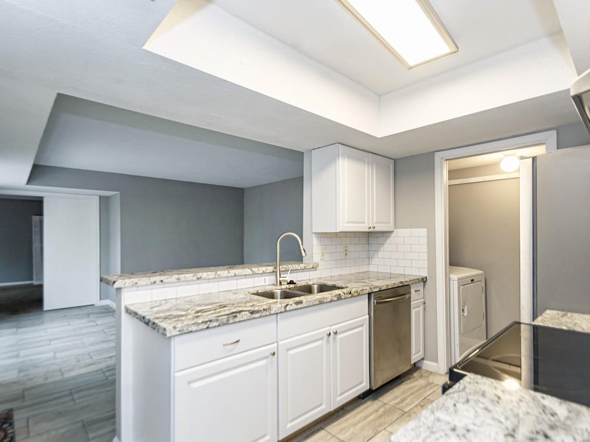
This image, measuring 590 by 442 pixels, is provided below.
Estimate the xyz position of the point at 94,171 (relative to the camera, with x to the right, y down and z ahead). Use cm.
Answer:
(-326, -81, 543)

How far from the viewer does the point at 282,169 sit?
5.49 metres

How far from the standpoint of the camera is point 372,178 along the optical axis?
10.7 feet

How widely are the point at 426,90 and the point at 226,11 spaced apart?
1.49 m

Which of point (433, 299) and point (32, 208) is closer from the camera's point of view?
point (433, 299)

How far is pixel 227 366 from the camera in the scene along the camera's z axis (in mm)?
1712

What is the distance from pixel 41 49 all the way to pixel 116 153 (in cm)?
311

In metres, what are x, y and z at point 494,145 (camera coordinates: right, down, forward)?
(1.71, -0.65, 2.84)

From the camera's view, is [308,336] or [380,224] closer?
[308,336]

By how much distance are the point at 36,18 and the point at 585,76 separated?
5.66 feet

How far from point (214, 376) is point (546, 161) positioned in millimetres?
2093

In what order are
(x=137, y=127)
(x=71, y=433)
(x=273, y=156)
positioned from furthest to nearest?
(x=273, y=156) > (x=137, y=127) > (x=71, y=433)

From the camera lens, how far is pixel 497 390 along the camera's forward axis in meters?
0.81

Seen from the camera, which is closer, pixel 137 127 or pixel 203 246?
pixel 137 127

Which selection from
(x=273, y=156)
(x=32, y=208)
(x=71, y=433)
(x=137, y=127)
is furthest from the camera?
(x=32, y=208)

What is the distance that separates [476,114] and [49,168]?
5650 mm

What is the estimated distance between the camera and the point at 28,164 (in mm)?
3660

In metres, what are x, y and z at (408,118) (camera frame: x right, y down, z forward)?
(0.86, -0.78, 2.51)

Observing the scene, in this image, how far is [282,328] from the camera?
1990mm

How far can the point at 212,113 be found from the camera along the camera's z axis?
2.18 m

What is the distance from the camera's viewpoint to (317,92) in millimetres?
2170

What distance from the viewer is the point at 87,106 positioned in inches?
107

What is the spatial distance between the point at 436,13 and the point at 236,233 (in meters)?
6.13
